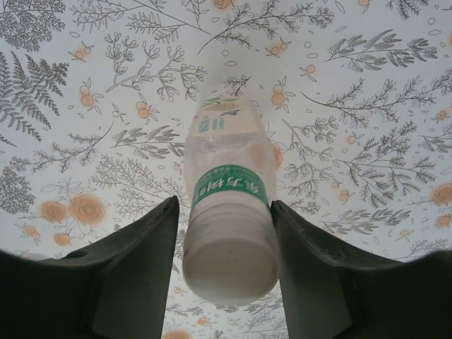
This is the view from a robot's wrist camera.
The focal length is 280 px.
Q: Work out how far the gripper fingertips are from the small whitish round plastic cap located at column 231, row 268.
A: 4.4 centimeters
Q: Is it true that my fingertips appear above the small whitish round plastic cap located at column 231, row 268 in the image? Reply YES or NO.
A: YES
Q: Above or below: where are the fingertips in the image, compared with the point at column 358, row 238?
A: above
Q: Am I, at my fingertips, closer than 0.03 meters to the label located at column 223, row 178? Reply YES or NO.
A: YES
